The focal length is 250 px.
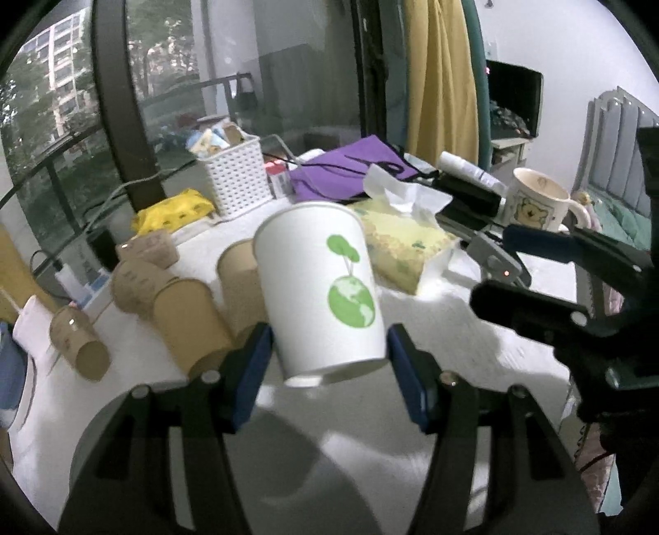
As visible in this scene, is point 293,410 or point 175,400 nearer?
point 175,400

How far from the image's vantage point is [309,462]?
0.138m

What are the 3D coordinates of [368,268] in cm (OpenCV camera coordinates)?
(2.1, 0.1, 12.8)

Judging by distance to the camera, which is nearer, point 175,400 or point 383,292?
point 175,400

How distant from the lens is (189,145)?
0.333 meters

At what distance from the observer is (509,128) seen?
1.007 m

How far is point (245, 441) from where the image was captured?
0.151 meters

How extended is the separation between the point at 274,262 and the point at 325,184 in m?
0.289

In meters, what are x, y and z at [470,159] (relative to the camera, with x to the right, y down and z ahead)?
(0.563, -0.421, 0.814)

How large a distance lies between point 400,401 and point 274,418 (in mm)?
97

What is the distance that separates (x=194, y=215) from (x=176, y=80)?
0.331 meters

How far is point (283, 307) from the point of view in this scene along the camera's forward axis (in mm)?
111

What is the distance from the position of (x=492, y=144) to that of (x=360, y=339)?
103.3 cm

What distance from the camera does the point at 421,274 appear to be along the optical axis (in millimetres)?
219

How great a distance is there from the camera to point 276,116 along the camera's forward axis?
62.8 centimetres

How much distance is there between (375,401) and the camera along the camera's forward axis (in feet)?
0.561

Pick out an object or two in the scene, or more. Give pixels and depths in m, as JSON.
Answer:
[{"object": "purple cloth", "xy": [323, 180], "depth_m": 0.388}, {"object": "white lattice basket", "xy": [239, 180], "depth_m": 0.369}, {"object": "yellow packet", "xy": [177, 211], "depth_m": 0.337}, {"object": "cup", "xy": [319, 294], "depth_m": 0.108}, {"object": "tissue pack", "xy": [405, 247], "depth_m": 0.233}, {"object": "bear-printed mug", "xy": [539, 201], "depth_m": 0.229}]

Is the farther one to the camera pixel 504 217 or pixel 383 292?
pixel 504 217
